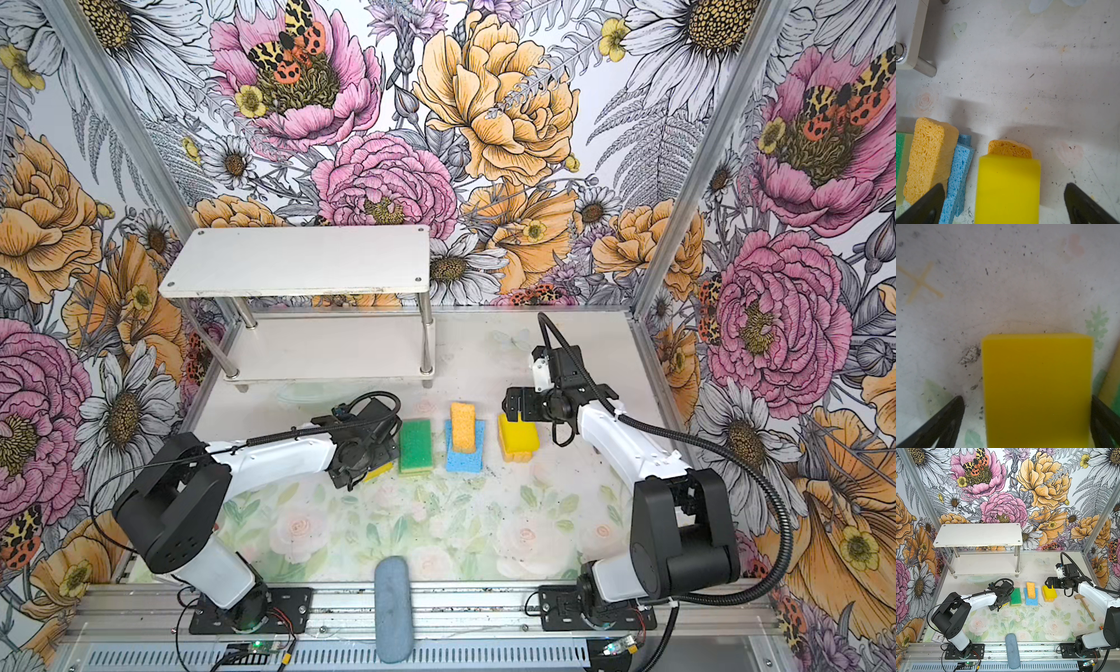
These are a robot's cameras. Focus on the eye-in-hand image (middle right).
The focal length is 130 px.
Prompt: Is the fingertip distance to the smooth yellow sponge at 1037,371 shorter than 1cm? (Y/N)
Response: N.

